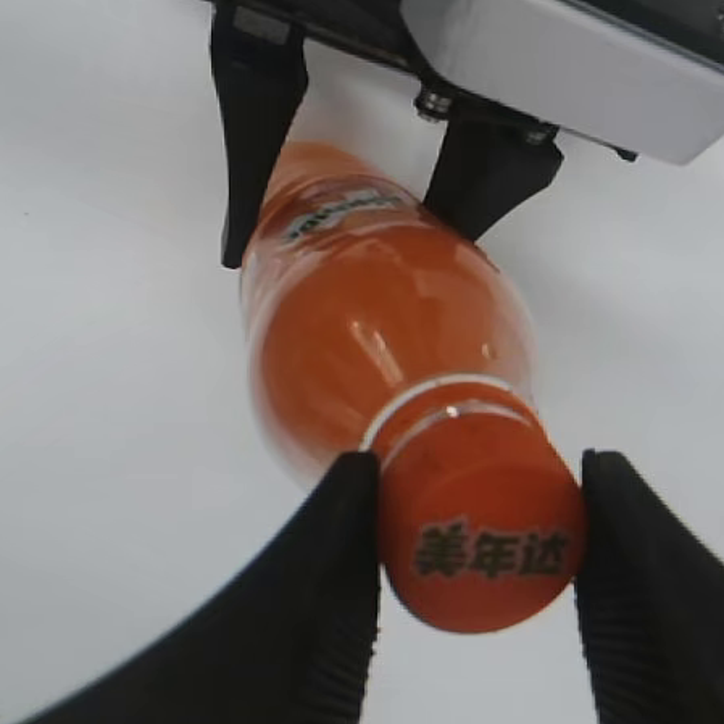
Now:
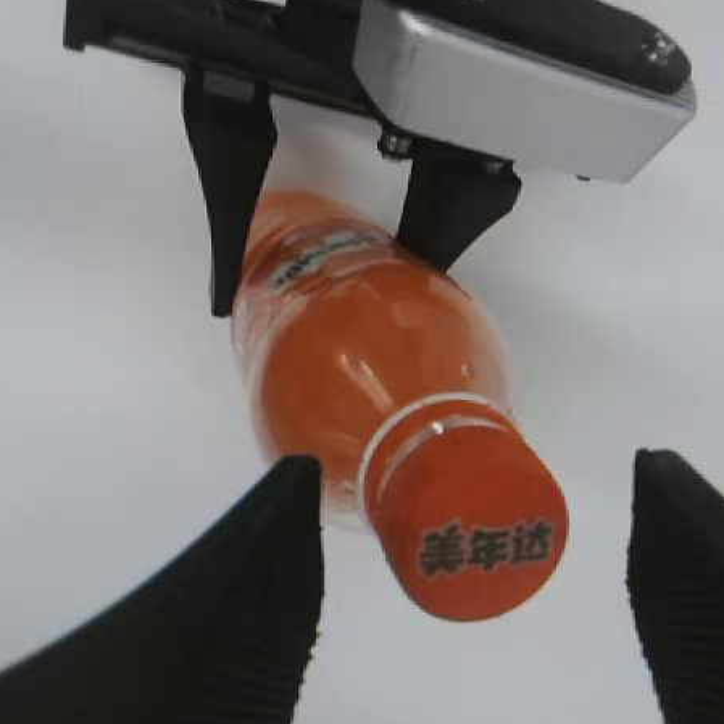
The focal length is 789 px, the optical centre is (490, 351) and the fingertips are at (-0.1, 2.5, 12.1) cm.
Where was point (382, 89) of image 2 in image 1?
[431, 37]
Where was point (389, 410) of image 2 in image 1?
[399, 386]
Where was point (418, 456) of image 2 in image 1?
[426, 441]
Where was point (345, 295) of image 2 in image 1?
[364, 256]
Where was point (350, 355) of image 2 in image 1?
[363, 322]
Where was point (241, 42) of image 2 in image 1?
out of view
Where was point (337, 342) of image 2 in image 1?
[350, 306]
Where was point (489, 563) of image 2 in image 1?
[493, 571]
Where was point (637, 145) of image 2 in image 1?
[702, 125]
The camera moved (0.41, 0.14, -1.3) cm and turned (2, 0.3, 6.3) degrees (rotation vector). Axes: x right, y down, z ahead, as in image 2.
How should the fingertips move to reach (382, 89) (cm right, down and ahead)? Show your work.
In image 1: (431, 37)
Lens distortion: small
Without the rotation = (431, 37) rotated by (-2, -0.3, -6.3) degrees = (395, 77)
Disparity in x = 395 - 382 = 13 px
Pixels from centre = 395 - 490 = -95 px
Depth = (focal length * move right - pixels from centre * move ahead) / disparity = (789 * 0.41 - (-95) * (-1.3)) / 13 = (323.49 - 123.5) / 13 = 199.99 / 13 = 15.4 cm
Right of the camera = (x - centre x) * depth / focal length = (382 - 490) * 15.4 / 789 = -2.1 cm
Down from the camera = (y - centre y) * depth / focal length = (89 - 351) * 15.4 / 789 = -5.1 cm
Offset = (right, down, depth) - fingertips = (-2.1, -5.1, 15.4) - (-0.1, 2.5, 12.1) = (-2.0, -7.6, 3.3) cm
Is that point where the fingertips would close? no
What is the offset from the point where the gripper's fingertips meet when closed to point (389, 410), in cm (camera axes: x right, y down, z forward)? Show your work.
In image 1: (399, 386)
Lens distortion: small
Without the rotation = (399, 386) rotated by (-2, -0.3, -6.3) degrees = (401, 424)
Disparity in y = 424 - 410 = 14 px
Pixels from centre = 424 - 351 = 73 px
Depth = (focal length * move down - pixels from centre * move ahead) / disparity = (789 * 0.14 - 73 * (-1.3)) / 14 = (110.46 - (-94.9)) / 14 = 205.36 / 14 = 14.7 cm
Right of the camera = (x - centre x) * depth / focal length = (389 - 490) * 14.7 / 789 = -1.9 cm
Down from the camera = (y - centre y) * depth / focal length = (410 - 351) * 14.7 / 789 = 1.1 cm
Offset = (right, down, depth) - fingertips = (-1.9, 1.1, 14.7) - (-0.1, 2.5, 12.1) = (-1.8, -1.4, 2.6) cm
Is that point where the fingertips would close? no
